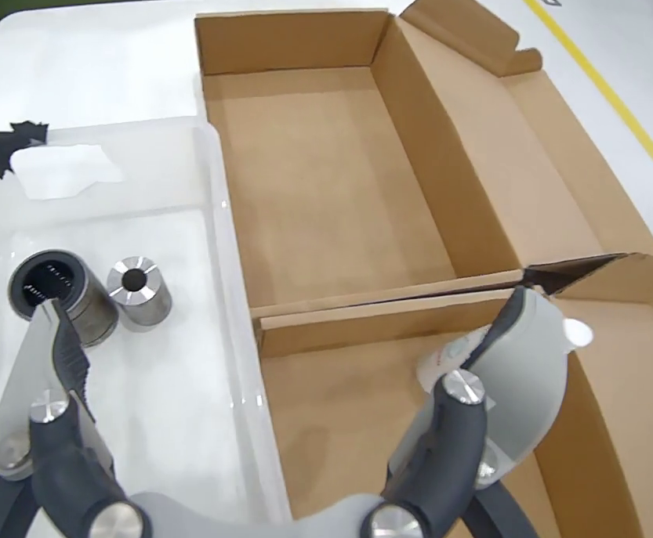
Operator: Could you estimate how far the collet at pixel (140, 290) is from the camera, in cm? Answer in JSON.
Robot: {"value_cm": 24.8}
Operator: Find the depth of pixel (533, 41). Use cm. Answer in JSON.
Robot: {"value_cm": 177.1}
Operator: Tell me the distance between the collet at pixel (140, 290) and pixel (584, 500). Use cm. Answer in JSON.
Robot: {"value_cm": 34.7}
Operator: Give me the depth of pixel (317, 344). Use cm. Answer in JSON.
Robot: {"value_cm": 29.1}
